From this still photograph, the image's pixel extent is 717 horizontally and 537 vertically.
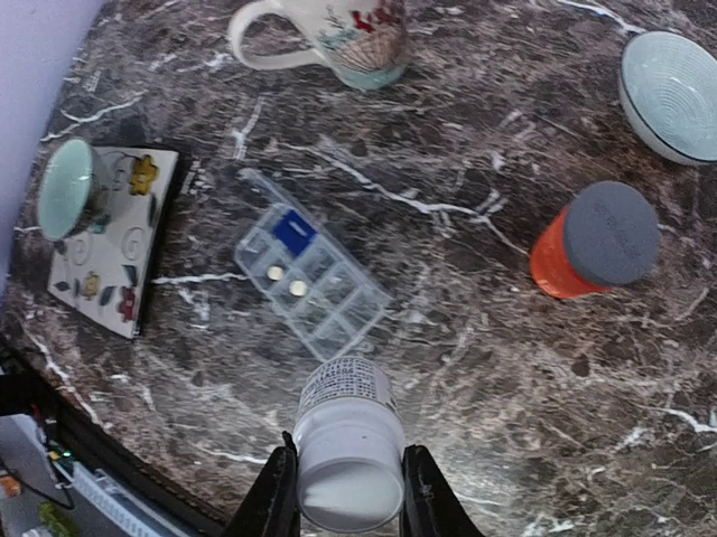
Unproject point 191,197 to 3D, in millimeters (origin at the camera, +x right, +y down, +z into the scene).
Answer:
(-159, -73, 363)

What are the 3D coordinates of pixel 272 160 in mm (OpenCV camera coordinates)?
(-69, -99, 337)

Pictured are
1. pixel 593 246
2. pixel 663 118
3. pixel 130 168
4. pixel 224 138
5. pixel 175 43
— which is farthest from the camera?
pixel 175 43

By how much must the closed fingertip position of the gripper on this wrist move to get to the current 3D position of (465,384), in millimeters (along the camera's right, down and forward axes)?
(87, 33, 174)

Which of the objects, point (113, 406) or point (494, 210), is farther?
point (113, 406)

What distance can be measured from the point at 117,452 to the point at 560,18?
0.664 meters

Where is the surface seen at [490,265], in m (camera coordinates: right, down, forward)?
(0.105, -0.003, 0.272)

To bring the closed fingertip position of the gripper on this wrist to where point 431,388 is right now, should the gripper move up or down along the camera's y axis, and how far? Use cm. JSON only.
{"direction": "down", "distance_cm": 3.8}

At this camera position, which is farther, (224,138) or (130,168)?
(130,168)

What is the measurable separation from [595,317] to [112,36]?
74.1 cm

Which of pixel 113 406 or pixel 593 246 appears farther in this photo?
pixel 113 406

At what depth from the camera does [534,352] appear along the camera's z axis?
25.5 cm

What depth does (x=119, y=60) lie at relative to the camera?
0.446 metres

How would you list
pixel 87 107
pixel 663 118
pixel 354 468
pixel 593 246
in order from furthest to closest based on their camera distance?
pixel 87 107 > pixel 663 118 > pixel 593 246 > pixel 354 468

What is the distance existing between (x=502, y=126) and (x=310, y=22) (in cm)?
16.8

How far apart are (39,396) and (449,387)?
0.559m

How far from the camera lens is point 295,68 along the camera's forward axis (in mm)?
343

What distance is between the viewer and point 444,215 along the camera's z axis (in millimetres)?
286

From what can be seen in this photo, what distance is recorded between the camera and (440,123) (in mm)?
294

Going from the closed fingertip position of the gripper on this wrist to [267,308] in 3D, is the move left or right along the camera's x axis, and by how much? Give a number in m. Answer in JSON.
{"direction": "left", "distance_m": 0.070}

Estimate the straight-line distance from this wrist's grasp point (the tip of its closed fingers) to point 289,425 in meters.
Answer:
0.232

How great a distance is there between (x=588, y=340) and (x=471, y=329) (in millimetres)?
92

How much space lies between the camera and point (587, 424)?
23.5cm

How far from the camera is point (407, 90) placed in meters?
0.306

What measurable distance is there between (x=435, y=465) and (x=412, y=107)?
290 mm

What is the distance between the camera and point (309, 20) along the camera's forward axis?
0.716ft

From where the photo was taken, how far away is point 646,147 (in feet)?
0.784
